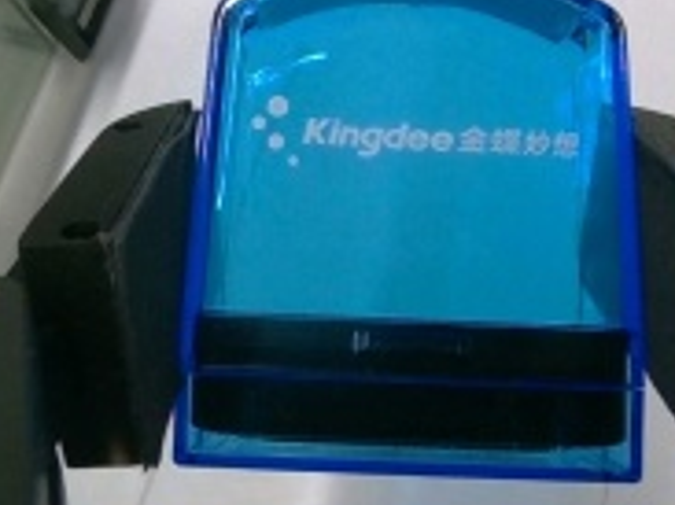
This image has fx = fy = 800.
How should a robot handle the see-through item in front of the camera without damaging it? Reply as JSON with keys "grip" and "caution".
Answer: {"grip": "hold it gently by its two opposite sides", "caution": "avoid squeezing hard or scraping the glossy surface, since it looks like plastic that could crack or scratch"}
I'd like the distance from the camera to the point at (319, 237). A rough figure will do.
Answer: about 90 mm
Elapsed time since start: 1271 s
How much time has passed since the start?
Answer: 1271 seconds
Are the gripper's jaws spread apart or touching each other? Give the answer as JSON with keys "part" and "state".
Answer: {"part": "gripper jaws", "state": "spread apart"}
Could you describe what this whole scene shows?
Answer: A translucent blue plastic object with white printed lettering fills the middle of the view, with a dark band across its lower part. Black gripper jaws sit on its left and right. The background is mostly a pale surface, with a dark item partly visible at the upper left.
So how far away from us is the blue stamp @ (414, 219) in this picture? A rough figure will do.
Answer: about 91 mm
